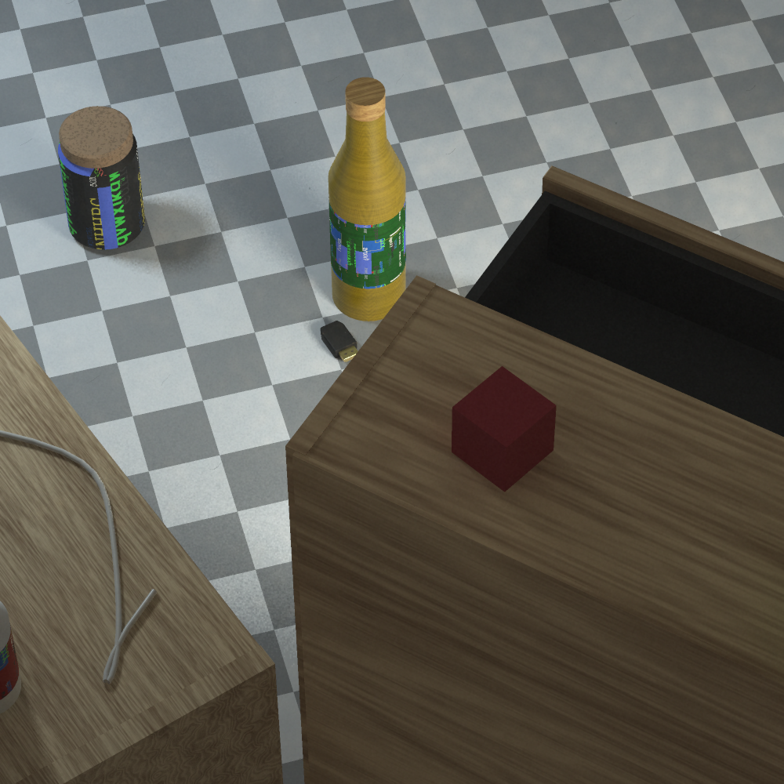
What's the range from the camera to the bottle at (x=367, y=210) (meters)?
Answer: 2.19
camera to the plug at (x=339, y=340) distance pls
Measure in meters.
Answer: 2.26
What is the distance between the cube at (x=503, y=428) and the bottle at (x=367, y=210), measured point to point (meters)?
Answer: 0.61
